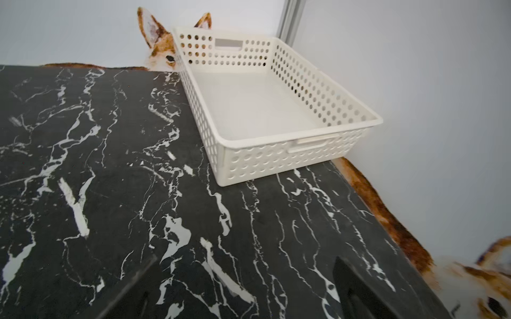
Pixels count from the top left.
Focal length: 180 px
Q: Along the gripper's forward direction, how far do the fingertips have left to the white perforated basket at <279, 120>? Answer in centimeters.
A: ~28.2 cm
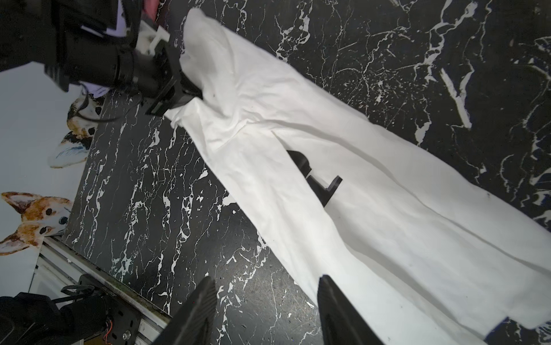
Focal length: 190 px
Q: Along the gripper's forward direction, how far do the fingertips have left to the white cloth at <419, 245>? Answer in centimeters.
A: ~10.3 cm
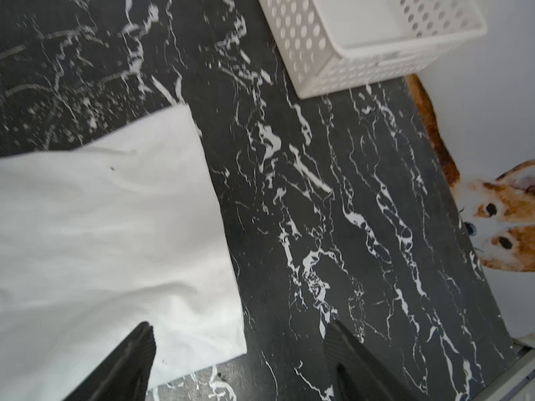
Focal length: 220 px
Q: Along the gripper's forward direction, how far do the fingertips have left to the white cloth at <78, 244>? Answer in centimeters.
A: ~9.9 cm
